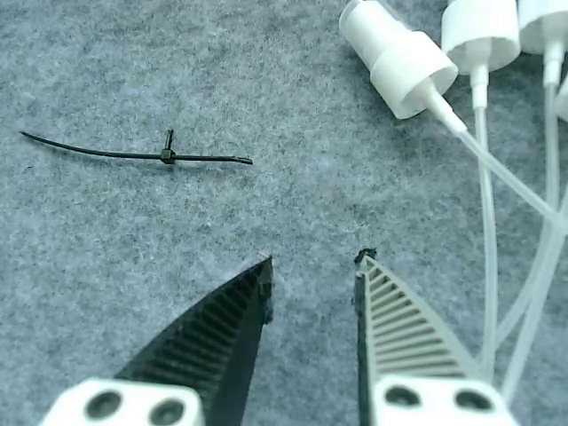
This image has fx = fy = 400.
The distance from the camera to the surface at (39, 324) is 16.0 cm.
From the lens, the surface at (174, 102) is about 16.4 cm away.
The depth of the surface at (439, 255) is 13.1 cm.
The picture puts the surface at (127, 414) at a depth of 7.0 cm.
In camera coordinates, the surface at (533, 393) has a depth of 11.9 cm.
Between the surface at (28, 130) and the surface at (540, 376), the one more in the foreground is the surface at (540, 376).
